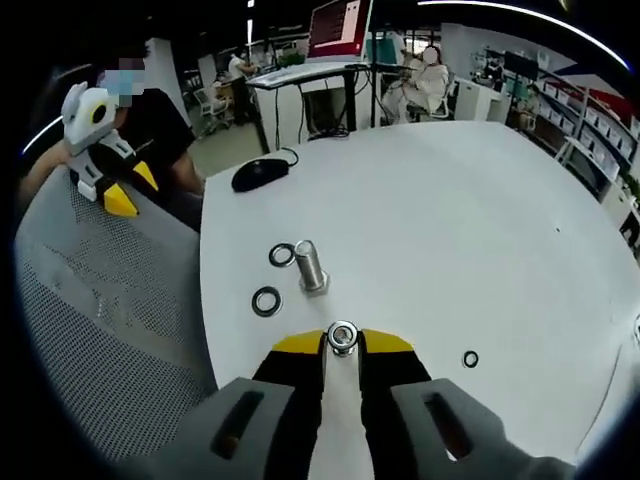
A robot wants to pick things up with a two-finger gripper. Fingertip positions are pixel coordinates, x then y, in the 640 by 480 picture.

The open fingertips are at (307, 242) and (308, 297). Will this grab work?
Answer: Yes

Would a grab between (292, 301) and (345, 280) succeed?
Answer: No

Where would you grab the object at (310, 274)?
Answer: [[285, 278], [335, 260]]

